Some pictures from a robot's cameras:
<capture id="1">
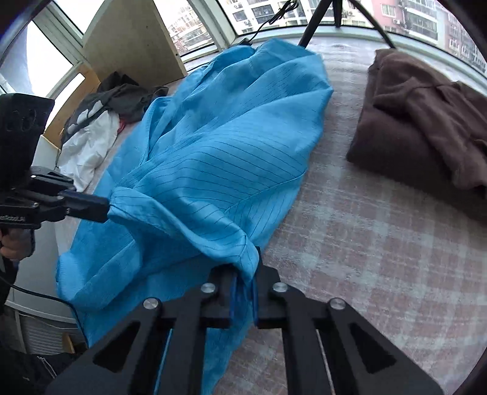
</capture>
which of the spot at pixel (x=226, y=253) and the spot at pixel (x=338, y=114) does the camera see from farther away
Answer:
the spot at pixel (x=338, y=114)
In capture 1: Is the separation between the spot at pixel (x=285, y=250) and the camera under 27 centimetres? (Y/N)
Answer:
Y
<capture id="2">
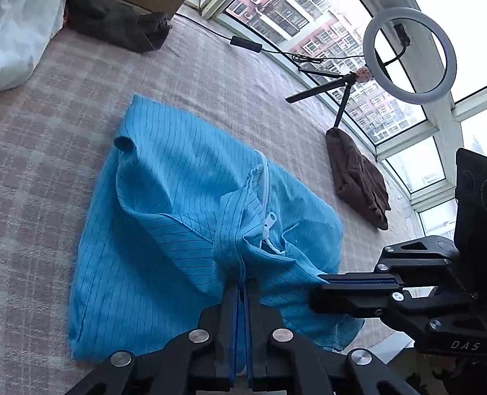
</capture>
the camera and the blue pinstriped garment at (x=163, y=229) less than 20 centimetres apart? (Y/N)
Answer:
Y
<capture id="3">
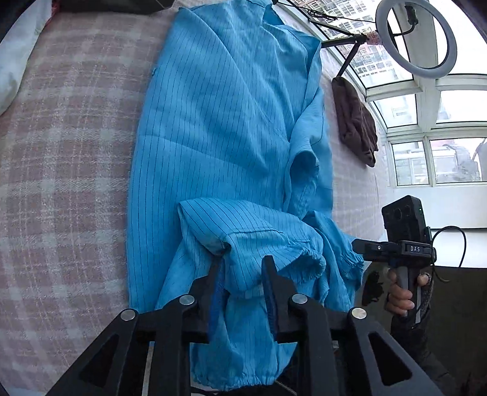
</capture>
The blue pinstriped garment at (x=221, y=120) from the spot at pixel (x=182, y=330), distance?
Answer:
approximately 15.9 centimetres
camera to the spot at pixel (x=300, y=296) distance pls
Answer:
approximately 7.7 centimetres
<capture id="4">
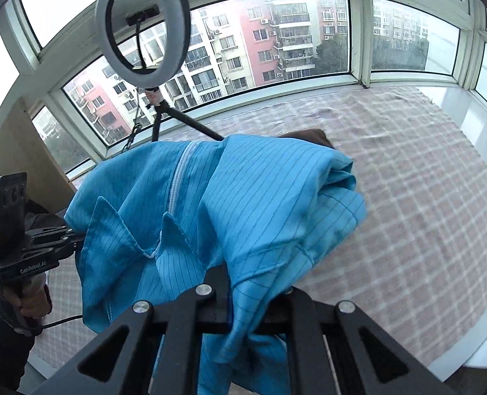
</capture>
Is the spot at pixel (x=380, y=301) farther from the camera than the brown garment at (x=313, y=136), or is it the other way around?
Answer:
the brown garment at (x=313, y=136)
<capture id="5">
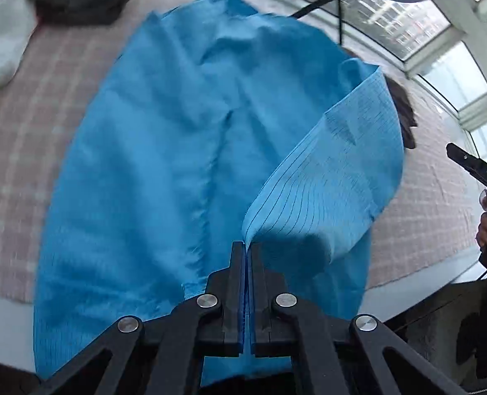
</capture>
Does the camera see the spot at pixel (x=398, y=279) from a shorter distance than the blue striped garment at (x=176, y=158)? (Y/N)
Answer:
N
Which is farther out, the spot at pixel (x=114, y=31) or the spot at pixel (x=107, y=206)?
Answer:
the spot at pixel (x=114, y=31)
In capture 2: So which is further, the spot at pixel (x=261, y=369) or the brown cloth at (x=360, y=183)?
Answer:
the brown cloth at (x=360, y=183)
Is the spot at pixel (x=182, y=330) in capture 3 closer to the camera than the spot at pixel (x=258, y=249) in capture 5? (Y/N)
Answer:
Y
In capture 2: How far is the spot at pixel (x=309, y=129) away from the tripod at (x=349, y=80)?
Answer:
approximately 17.7 centimetres
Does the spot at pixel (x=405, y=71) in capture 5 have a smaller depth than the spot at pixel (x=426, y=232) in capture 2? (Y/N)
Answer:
Y
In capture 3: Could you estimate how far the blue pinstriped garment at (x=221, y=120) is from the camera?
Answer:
approximately 16.7 centimetres
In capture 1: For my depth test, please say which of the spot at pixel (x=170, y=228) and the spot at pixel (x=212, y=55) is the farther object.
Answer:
the spot at pixel (x=212, y=55)
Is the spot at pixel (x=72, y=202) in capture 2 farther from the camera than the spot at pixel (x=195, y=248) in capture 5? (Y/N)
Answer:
N
